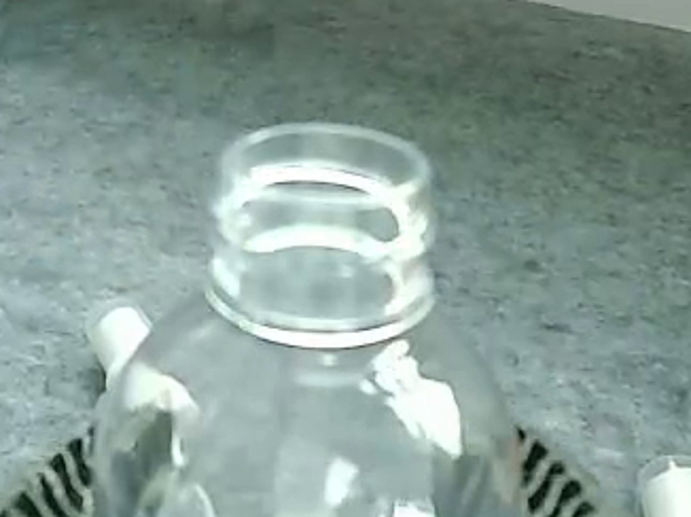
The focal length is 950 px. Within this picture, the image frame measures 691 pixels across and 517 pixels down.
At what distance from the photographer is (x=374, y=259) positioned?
105 millimetres

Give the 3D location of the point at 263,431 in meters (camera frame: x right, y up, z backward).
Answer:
(-0.009, -0.018, -0.102)

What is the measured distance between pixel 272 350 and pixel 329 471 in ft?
0.05

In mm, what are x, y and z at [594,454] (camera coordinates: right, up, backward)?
(65, -51, -256)

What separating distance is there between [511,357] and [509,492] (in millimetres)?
174

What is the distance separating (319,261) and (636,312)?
21.5cm

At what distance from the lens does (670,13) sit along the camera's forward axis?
430 mm

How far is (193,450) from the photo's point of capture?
0.10 m

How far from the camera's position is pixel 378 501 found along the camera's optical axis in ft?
0.33

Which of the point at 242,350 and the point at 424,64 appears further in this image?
the point at 424,64

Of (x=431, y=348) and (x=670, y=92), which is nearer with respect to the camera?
(x=431, y=348)

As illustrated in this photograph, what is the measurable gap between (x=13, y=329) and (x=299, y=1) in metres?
0.23

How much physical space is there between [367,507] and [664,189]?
27.2cm

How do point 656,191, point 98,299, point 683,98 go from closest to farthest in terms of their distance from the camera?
1. point 98,299
2. point 656,191
3. point 683,98

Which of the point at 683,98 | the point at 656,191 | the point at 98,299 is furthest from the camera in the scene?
the point at 683,98

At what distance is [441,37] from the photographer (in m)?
0.42

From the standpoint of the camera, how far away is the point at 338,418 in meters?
0.10

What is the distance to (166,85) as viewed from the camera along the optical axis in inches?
15.33

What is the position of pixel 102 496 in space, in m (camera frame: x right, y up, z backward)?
(-0.027, -0.027, -0.107)

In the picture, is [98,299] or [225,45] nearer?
[98,299]

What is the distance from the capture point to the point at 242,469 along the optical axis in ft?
0.33

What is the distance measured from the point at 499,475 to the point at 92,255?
22.4 centimetres

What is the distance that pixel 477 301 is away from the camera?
0.980 ft
